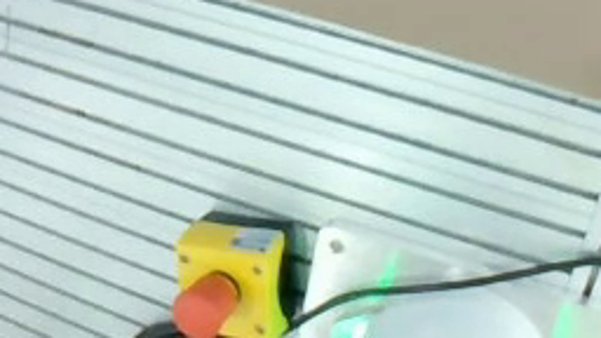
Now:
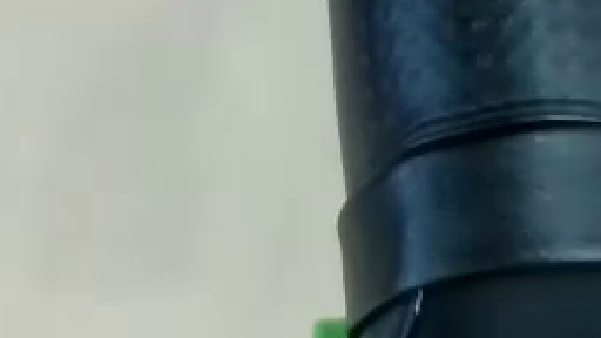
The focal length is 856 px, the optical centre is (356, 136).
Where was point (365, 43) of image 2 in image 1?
moved
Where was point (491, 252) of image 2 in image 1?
moved
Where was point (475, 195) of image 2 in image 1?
moved
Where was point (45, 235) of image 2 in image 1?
out of view
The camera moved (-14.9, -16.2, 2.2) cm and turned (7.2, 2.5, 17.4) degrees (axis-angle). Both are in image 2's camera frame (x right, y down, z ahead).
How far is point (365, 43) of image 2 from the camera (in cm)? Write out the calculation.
Match in image 1: it moved, so can't triangulate
Estimated depth ≈ 13.7 cm
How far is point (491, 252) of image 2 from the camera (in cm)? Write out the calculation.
Match in image 1: it moved, so can't triangulate
Estimated depth ≈ 11.5 cm
